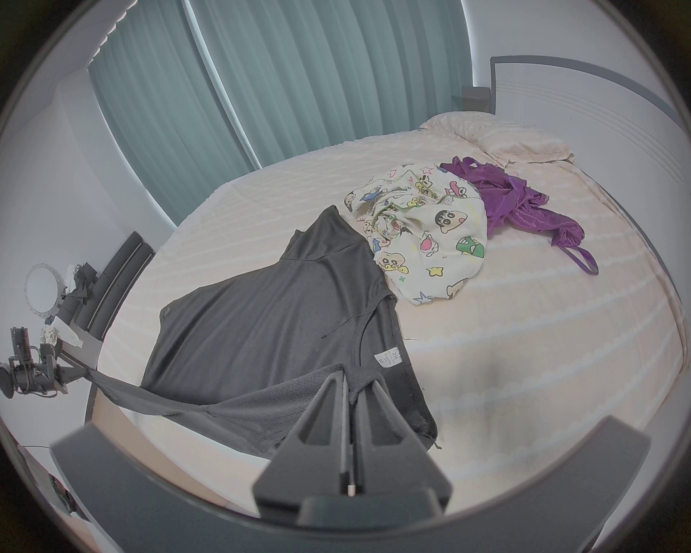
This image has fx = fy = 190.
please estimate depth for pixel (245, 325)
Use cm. 30.2 centimetres
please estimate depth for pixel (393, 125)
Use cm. 112.1 centimetres
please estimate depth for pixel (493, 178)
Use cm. 24.7 centimetres
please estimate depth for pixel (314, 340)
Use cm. 25.8 centimetres
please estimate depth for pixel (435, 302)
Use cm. 25.0 centimetres
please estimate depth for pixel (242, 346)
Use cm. 27.7 centimetres
